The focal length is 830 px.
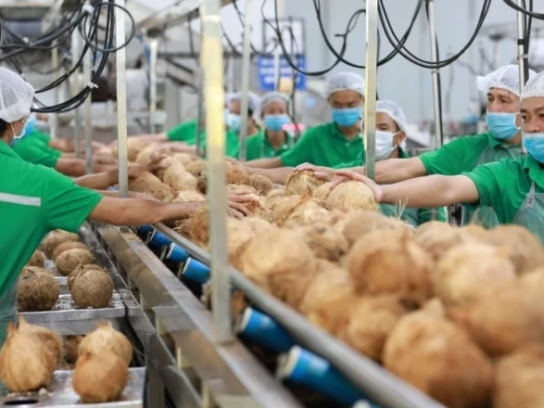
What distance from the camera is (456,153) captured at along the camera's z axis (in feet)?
14.0

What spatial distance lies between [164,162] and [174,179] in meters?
0.46

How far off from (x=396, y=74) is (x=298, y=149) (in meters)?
10.1

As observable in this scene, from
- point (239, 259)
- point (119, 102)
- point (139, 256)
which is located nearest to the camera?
point (239, 259)

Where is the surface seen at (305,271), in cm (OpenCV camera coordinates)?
(8, 15, 189)

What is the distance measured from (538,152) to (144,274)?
5.36 ft

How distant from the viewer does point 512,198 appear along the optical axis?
3.40m

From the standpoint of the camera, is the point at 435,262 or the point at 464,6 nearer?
the point at 435,262

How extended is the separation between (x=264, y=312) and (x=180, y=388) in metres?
0.48

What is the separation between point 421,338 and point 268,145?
6.55 metres

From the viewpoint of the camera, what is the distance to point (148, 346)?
2758 mm

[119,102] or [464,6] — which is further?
[464,6]

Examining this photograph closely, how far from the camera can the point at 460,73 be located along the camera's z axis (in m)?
16.2

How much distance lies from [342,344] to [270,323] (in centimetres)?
30

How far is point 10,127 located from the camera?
3.05 metres

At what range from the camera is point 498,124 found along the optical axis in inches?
167

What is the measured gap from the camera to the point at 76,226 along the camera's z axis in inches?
116

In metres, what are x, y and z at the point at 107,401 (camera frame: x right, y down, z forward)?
(-0.43, 0.51, 2.14)

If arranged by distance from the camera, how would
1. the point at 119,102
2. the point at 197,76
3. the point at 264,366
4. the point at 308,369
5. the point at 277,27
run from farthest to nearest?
the point at 197,76, the point at 277,27, the point at 119,102, the point at 264,366, the point at 308,369

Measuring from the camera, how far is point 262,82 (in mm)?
9673

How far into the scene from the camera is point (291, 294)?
6.10ft

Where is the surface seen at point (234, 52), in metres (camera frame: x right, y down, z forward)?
(-0.33, -1.35, 7.37)

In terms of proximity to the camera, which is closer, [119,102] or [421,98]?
[119,102]
